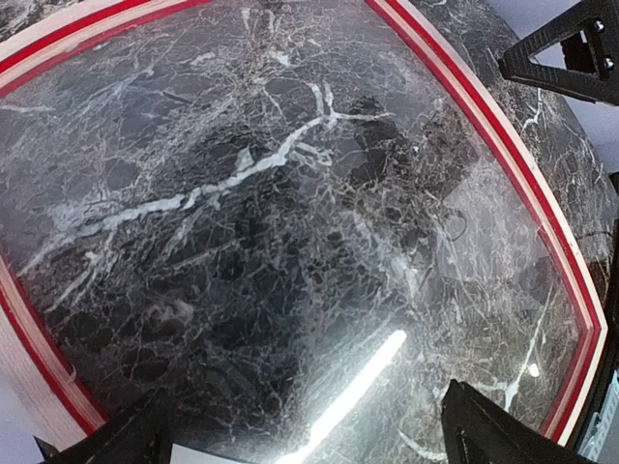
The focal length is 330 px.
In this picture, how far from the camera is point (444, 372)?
6.5 inches.
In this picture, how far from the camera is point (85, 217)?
4.9 inches.
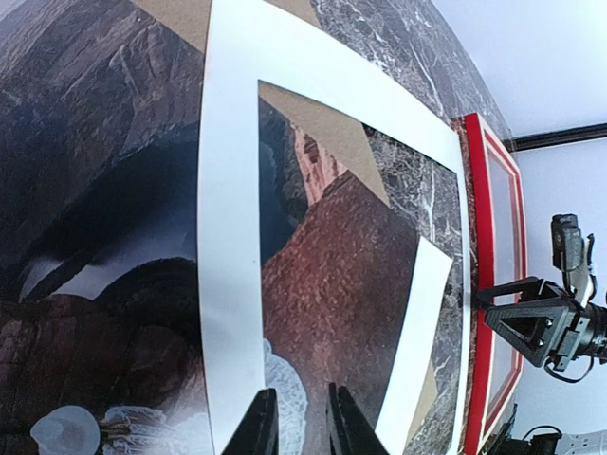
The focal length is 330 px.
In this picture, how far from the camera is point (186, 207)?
4.2 inches.
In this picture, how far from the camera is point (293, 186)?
5.5 inches.
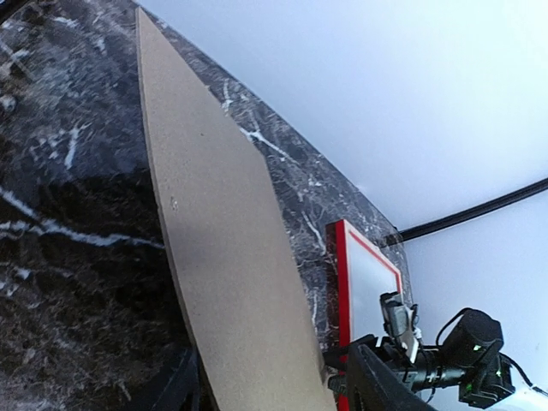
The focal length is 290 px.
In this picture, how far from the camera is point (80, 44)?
8.9 inches.
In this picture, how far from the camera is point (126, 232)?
8.7 inches.
